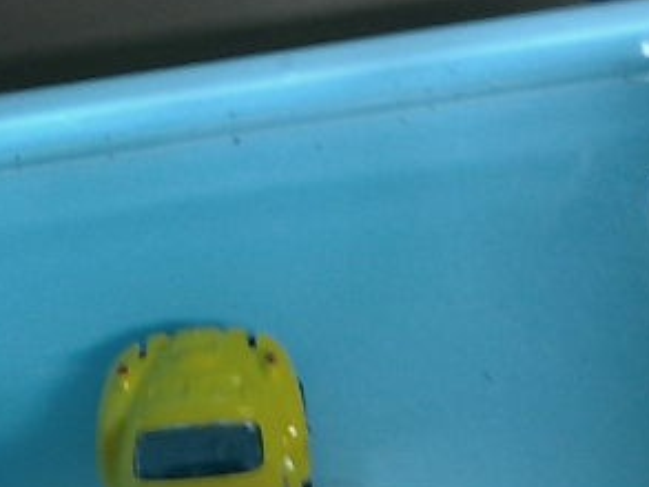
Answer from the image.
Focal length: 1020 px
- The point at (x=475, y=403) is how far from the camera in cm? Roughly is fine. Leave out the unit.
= 25
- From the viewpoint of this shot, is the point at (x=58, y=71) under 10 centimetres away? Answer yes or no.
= no
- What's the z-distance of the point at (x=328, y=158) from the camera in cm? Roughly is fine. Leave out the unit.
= 24
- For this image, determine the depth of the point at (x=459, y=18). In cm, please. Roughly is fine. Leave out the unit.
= 24
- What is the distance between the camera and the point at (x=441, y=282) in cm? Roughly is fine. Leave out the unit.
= 25
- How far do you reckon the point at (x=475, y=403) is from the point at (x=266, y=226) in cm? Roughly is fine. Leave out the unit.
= 7
